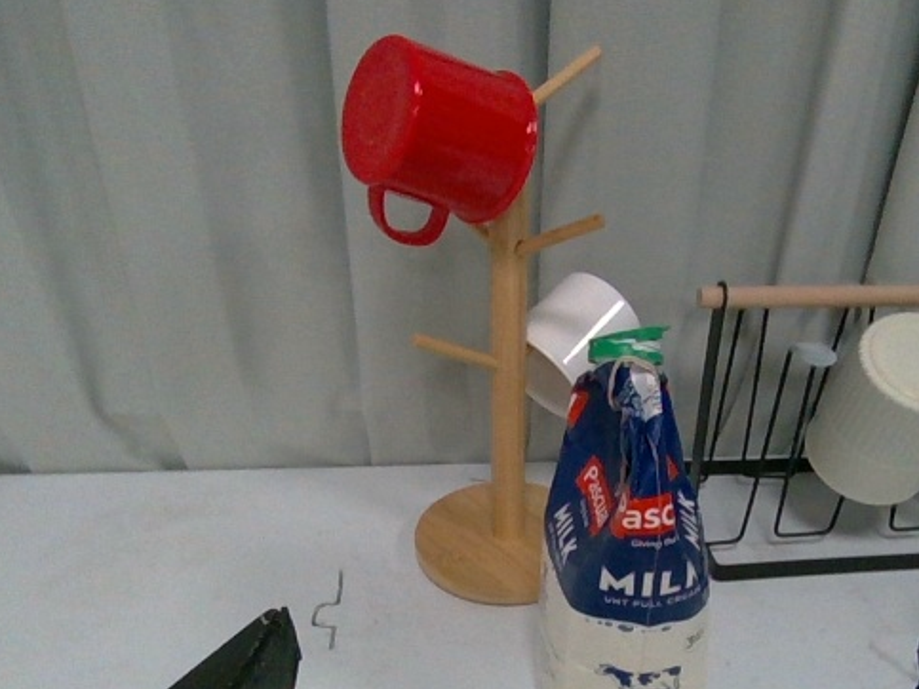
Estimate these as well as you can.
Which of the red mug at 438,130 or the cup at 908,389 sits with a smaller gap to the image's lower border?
the cup

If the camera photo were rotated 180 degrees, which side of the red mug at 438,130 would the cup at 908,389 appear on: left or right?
left

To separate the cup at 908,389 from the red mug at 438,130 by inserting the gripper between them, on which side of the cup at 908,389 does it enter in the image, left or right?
left

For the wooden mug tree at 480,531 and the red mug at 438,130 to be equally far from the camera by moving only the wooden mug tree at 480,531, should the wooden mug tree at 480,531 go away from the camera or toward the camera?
toward the camera

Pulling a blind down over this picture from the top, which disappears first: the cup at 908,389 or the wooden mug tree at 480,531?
the cup

